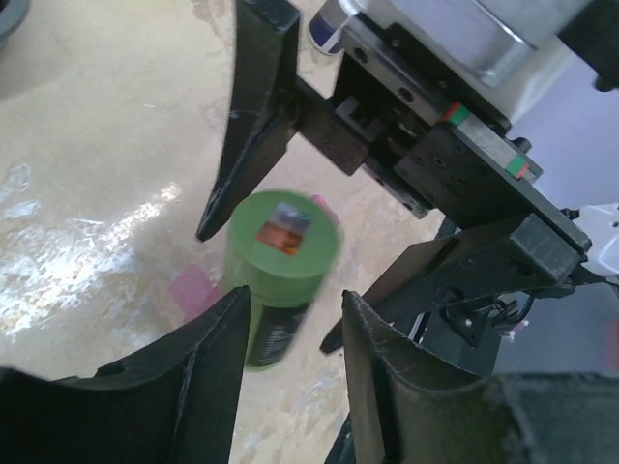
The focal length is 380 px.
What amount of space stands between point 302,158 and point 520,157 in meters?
0.30

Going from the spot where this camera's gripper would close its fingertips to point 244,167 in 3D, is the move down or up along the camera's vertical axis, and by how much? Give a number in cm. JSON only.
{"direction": "up", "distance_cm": 5.5}

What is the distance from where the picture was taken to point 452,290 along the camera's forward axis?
0.477 feet

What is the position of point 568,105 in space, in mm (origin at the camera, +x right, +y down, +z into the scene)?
(397, -203, 586)

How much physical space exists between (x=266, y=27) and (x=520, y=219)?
10.0 cm

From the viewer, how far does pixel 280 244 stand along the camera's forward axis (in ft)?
0.53

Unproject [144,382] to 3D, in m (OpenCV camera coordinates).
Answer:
(-0.028, 0.024, 0.061)

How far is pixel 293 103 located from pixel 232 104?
0.03 metres

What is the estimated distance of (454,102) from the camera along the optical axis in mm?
120

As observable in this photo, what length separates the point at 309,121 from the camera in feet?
0.59

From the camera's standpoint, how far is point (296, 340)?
0.34 metres

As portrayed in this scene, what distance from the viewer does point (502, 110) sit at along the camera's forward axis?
0.12 meters

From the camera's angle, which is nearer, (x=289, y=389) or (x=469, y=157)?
(x=469, y=157)

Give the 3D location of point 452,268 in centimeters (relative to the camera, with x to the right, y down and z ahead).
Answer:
(5.0, 1.2, 13.9)

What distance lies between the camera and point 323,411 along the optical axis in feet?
1.12

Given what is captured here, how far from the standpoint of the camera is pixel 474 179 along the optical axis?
12.6cm

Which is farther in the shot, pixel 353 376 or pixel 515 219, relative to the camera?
pixel 515 219

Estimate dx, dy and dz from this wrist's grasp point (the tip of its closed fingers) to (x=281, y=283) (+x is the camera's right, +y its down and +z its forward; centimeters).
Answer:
(-0.6, -0.4, 1.3)

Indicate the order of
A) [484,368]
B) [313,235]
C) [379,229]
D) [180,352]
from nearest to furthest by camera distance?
[180,352]
[313,235]
[379,229]
[484,368]

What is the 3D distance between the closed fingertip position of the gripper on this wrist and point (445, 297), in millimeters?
60

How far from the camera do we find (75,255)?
0.26 meters

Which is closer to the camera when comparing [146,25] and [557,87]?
[146,25]

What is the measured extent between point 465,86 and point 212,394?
11.4cm

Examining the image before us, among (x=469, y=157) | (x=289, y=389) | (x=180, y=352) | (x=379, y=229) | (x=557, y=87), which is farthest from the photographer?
(x=557, y=87)

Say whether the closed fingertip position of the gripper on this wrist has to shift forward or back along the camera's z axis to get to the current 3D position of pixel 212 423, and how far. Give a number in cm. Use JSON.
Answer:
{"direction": "back", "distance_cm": 5.6}

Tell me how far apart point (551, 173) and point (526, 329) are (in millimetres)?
299

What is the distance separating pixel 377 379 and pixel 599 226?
0.41m
